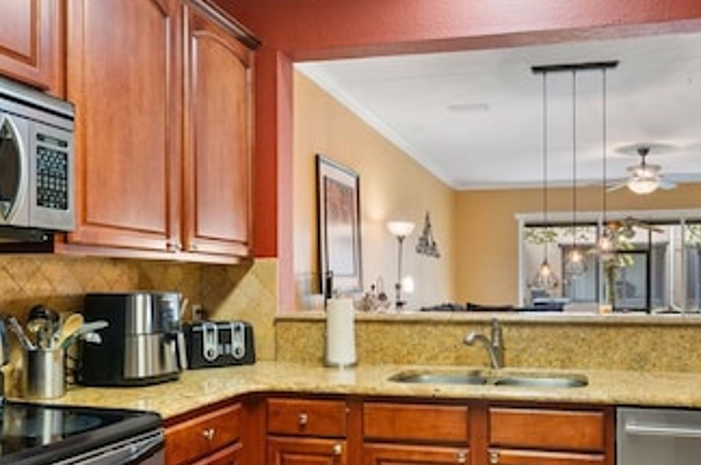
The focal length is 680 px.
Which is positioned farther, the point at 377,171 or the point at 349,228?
the point at 377,171

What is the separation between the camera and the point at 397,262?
20.8 feet

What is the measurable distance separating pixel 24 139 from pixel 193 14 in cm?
105

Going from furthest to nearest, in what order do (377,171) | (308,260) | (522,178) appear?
1. (522,178)
2. (377,171)
3. (308,260)

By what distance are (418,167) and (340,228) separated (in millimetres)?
2831

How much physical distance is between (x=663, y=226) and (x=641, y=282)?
0.83 meters

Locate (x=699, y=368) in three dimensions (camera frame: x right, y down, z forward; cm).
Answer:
(138, 54, 253)

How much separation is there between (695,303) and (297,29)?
767cm

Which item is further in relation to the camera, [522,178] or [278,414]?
[522,178]

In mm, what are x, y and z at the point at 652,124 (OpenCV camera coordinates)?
(2644, -944, 5806)

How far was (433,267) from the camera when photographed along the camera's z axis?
787 cm

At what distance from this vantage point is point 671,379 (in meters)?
2.36

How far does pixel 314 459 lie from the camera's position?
2426 millimetres

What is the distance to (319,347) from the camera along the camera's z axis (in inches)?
120

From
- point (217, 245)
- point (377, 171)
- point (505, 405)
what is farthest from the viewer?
point (377, 171)

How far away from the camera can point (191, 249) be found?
107 inches

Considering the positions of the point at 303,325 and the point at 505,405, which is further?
the point at 303,325

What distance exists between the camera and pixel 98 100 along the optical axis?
2305 millimetres

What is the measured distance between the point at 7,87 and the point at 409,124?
4.28 meters

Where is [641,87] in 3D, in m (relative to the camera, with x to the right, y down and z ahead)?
(2.09, -1.04, 4.80)

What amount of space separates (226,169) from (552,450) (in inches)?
68.2

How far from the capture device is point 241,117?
10.2 feet

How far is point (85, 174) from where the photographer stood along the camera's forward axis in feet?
7.29
